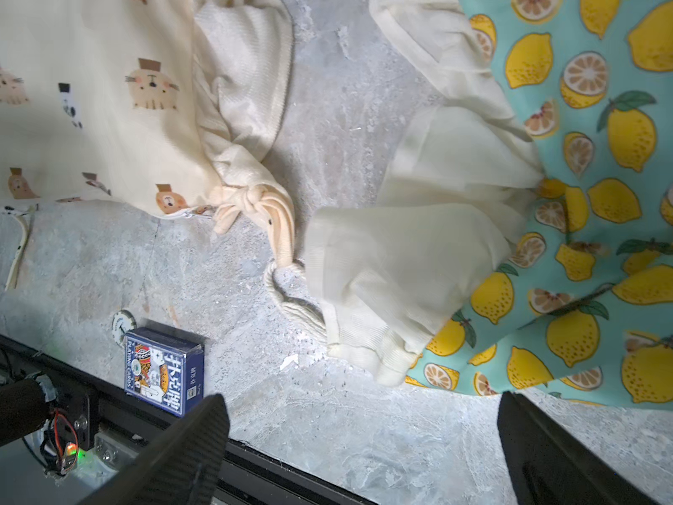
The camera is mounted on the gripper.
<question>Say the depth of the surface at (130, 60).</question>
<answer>The surface at (130, 60) sits about 211 mm away.</answer>
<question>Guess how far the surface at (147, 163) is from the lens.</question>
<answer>229 mm or so.</answer>
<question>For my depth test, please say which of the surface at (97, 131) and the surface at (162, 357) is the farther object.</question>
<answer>The surface at (162, 357), it's more distant.</answer>
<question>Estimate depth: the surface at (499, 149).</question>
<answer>It's about 141 mm away.</answer>
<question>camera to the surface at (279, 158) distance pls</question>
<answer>240 mm from the camera.</answer>
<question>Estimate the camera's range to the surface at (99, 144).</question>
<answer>It's 238 mm away.</answer>
